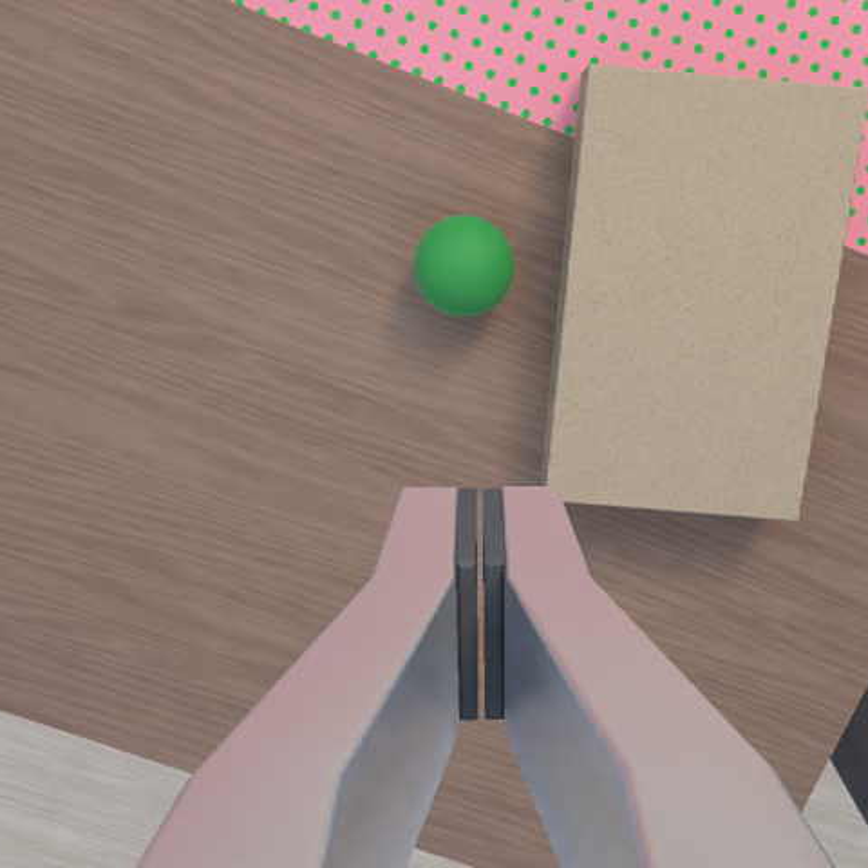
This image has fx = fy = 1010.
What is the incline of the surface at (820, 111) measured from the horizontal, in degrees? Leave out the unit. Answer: 0
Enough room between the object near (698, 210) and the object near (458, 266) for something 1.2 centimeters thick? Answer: yes
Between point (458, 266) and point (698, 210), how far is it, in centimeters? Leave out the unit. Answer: 9.2
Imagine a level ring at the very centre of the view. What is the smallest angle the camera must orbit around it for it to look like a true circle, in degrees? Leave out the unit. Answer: 15
